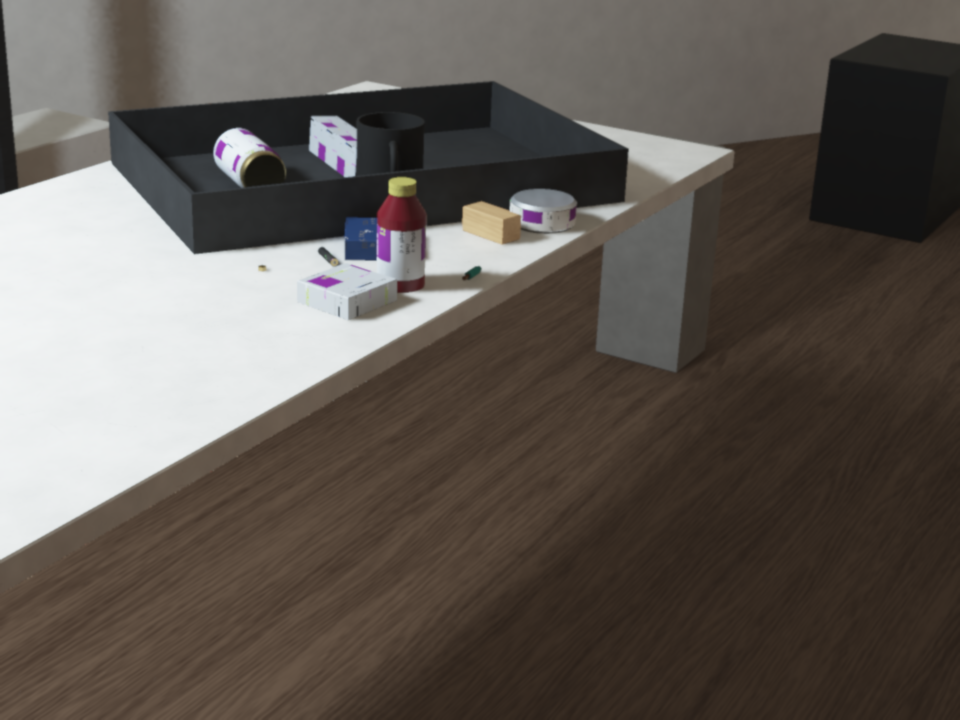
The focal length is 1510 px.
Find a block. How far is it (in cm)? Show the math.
Location: (491, 223)
Edges: (463, 213), (519, 232)
Apparent span = √((519 - 463)² + (232 - 213)²) = 59 px
Actual span ≈ 7.7 cm
Depth = focal length × actual span / apparent span = 1510 × 7.7 / 59 = 197.1 cm
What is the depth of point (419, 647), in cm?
266.7
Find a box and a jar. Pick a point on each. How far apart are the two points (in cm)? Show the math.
Box: at (347, 291), depth ≈ 163.0 cm
Jar: at (248, 159), depth ≈ 196.1 cm
Gap in the image plane ≈ 24.5 cm
Depth gap = 196.1 - 163.0 = 33.1 cm
Straight-line distance = √(gap in the image plane² + depth gap²) = √(24.5² + 33.1²) = 41.2 cm
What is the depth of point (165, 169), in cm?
185.3
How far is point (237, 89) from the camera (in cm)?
476.0
